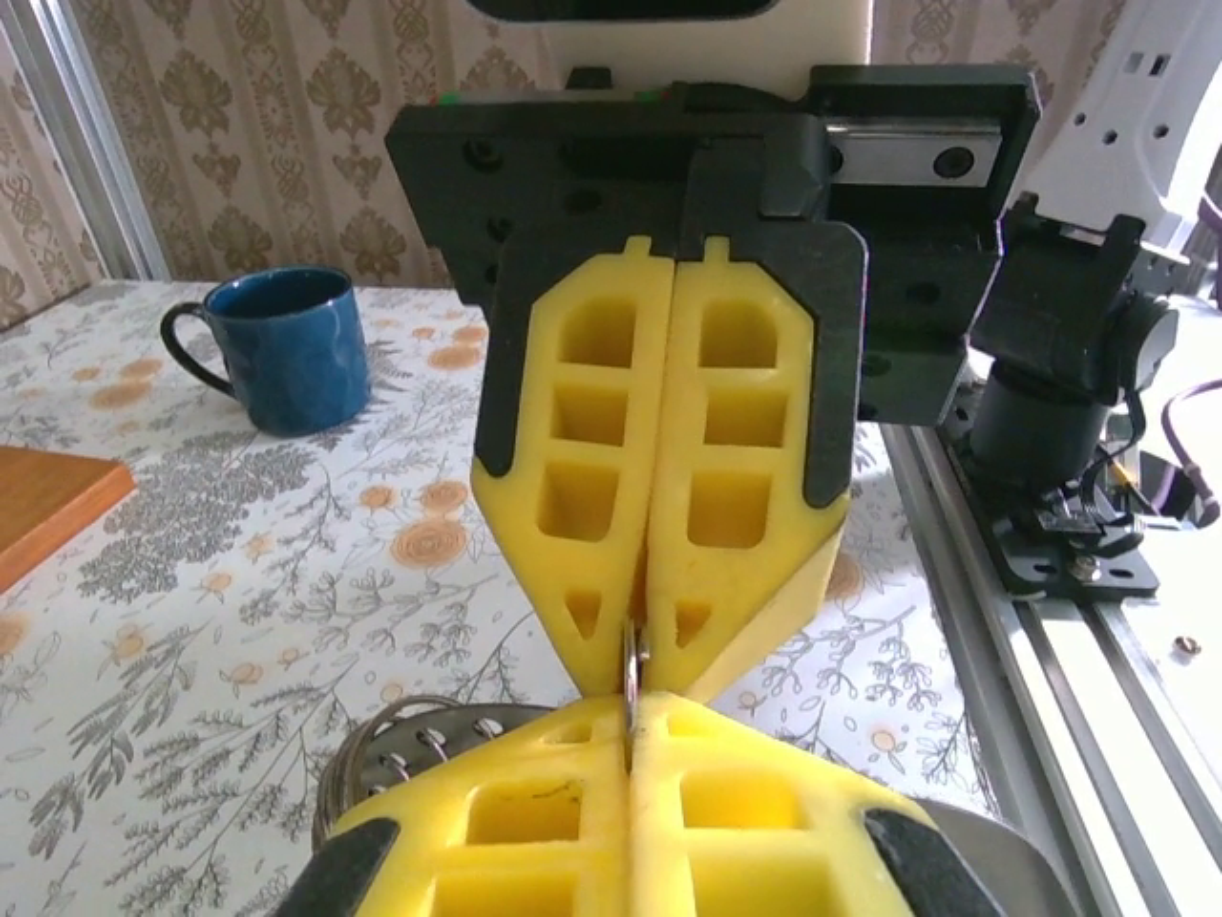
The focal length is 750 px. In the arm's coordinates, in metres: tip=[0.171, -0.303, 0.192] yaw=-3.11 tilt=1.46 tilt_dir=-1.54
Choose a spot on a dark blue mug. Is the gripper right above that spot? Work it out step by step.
Dark blue mug: at (287, 323)
Where the gripper would land: below the picture
Error right in the picture ≈ -0.197 m
Error up in the picture ≈ 0.345 m
Picture right, in the arm's axes = (cos(yaw), sin(yaw)) = (cos(-3.11), sin(-3.11)) = (-1.000, -0.032)
Picture up, in the arm's axes = (-sin(yaw), cos(yaw)) = (0.032, -1.000)
Move = error right × picture right + error up × picture up = -0.197 × (-1.000, -0.032) + 0.345 × (0.032, -1.000) = (0.208, -0.339) m
Goal = tip + move = (0.171, -0.303) + (0.208, -0.339) = (0.379, -0.642) m
Length of the move = √(0.208² + (-0.339)²) = 0.398 m
Lined up (within 0.02 m)? 0.398 ≥ 0.02, so no
